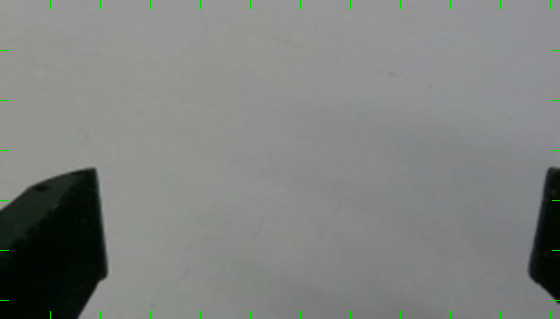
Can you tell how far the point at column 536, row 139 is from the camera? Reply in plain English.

In camera coordinates, the point at column 536, row 139 has a depth of 16.5 cm.

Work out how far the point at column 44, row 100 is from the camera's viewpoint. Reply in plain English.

In this image, the depth of the point at column 44, row 100 is roughly 19.7 cm.

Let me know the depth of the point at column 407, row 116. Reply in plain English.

The point at column 407, row 116 has a depth from the camera of 17.6 cm.

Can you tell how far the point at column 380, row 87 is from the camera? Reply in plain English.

From the lens, the point at column 380, row 87 is about 18.6 cm away.

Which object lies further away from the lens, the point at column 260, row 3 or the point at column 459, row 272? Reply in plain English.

As for the point at column 260, row 3 and the point at column 459, row 272, the farther away is the point at column 260, row 3.

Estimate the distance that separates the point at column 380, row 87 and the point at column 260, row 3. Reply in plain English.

The distance from the point at column 380, row 87 to the point at column 260, row 3 is 7.7 cm.

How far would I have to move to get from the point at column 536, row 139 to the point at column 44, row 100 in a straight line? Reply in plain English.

The point at column 536, row 139 and the point at column 44, row 100 sit about 18.5 cm from each other.

